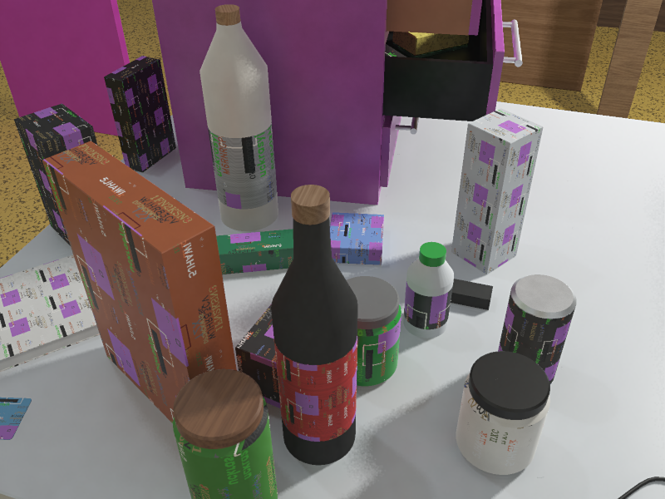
<question>the camera and the bottle located at [315, 339] more than 26 cm apart? Write 1 for yes and 0 for no.</question>
<answer>1</answer>
<question>Which is at a greater distance from the camera, the surface at [452, 94] or the can located at [539, 320]?</question>
<answer>surface at [452, 94]</answer>
<question>What is the distance between the camera and the box located at [495, 188], in centimetres? Number only.</question>
<answer>81.0</answer>
<question>Am I right that the surface at [178, 315] is closer to the camera than the block located at [471, 293], or not? Write 1 for yes and 0 for no.</question>
<answer>1</answer>
<question>What's the distance to the surface at [337, 89] from the camera position, in centimetres? Number only.</question>
<answer>91.1</answer>
<question>If I drew a straight line from the block located at [471, 293] to the bottle located at [315, 339], how long would it be, in centimetres? Number only.</question>
<answer>34.2</answer>
<question>Estimate depth: the surface at [436, 228]. I need it in centimetres. Number only.</question>
<answer>97.1</answer>
